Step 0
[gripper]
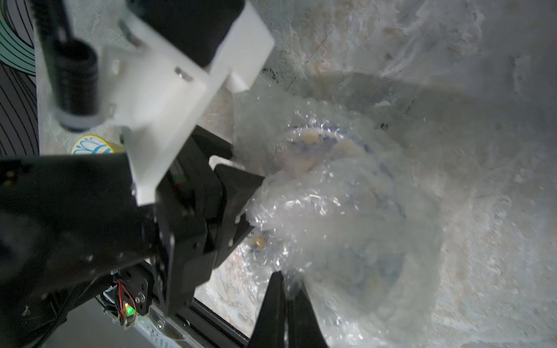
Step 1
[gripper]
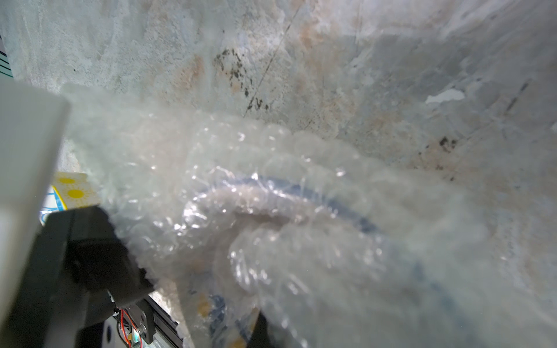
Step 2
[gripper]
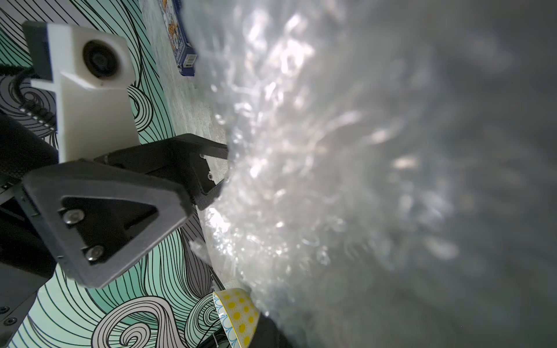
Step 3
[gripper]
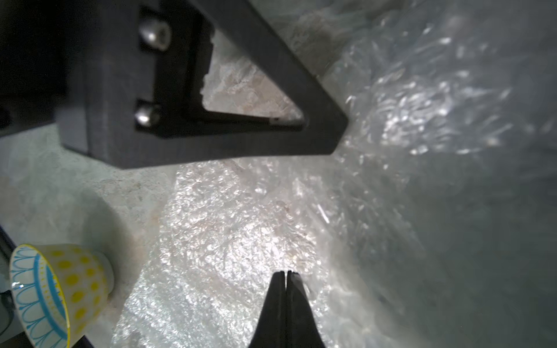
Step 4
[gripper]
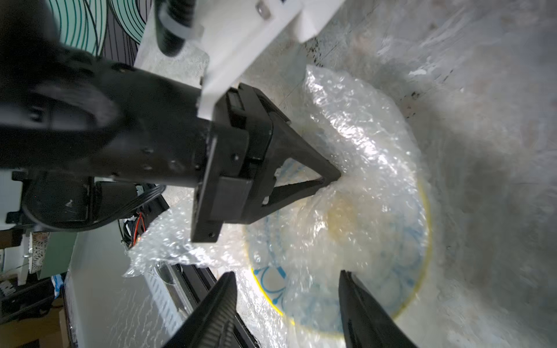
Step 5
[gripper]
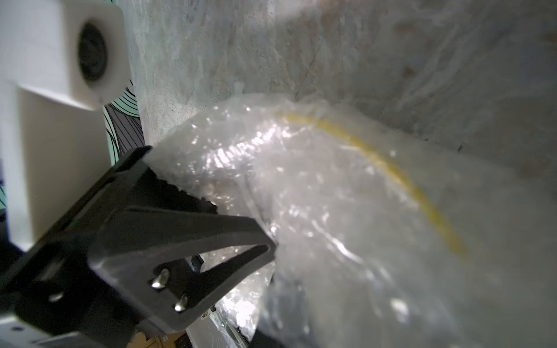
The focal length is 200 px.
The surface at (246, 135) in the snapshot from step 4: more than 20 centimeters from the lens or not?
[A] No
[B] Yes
[A] No
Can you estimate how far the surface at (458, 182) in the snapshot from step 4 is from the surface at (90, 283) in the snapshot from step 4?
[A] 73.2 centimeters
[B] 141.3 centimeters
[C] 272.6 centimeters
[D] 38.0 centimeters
[A] 73.2 centimeters
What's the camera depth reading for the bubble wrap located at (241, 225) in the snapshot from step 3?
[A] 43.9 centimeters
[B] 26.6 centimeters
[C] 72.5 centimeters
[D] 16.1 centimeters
[D] 16.1 centimeters
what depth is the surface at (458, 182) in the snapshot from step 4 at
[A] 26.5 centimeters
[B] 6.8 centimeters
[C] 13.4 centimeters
[C] 13.4 centimeters
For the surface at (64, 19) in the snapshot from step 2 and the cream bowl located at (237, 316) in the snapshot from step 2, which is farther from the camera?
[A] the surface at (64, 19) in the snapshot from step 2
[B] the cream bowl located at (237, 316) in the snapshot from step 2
[A] the surface at (64, 19) in the snapshot from step 2
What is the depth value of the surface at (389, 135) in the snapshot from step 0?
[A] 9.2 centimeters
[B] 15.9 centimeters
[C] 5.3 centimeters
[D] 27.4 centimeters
[B] 15.9 centimeters
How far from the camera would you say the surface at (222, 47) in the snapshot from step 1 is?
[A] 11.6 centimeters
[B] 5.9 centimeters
[A] 11.6 centimeters
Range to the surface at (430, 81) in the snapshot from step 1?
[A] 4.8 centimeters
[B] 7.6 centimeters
[B] 7.6 centimeters
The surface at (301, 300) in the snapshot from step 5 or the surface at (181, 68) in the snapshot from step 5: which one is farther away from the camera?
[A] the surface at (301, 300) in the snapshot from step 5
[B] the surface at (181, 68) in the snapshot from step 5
[B] the surface at (181, 68) in the snapshot from step 5
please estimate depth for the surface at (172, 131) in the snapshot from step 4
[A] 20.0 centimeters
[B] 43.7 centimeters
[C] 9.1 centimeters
[C] 9.1 centimeters
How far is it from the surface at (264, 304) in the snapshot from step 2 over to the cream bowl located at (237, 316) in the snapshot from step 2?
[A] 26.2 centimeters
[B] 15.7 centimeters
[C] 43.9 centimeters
[A] 26.2 centimeters
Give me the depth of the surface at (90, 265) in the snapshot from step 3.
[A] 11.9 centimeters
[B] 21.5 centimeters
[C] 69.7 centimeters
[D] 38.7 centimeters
[B] 21.5 centimeters
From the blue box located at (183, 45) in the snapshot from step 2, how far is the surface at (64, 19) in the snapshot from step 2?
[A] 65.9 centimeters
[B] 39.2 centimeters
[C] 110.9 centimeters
[B] 39.2 centimeters
